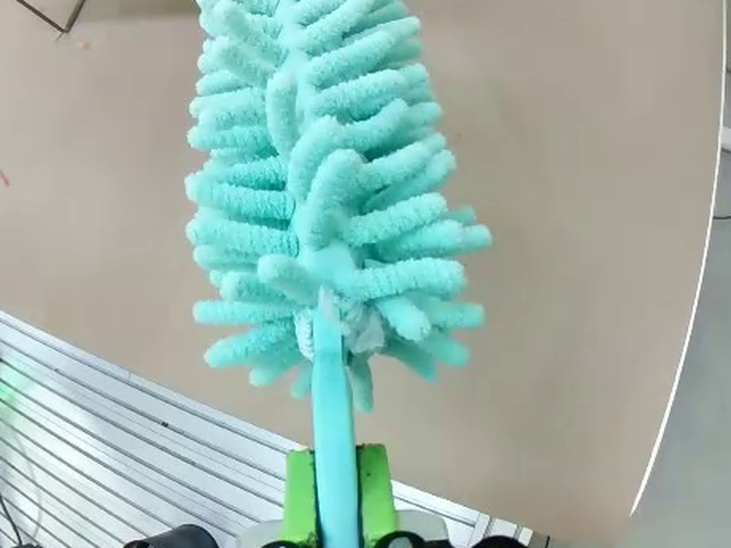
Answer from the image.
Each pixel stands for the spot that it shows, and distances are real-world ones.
distance the spot at column 574, row 46 to the spot at column 180, row 509: 26.5 inches
the spot at column 633, row 212/the spot at column 180, row 509 farther from lens: The spot at column 180, row 509
depth to the spot at column 323, row 513: 4.5 inches
the spot at column 42, row 170 depth: 24.7 inches
the spot at column 337, row 18 camera range: 5.5 inches
the spot at column 574, row 46 depth: 18.3 inches
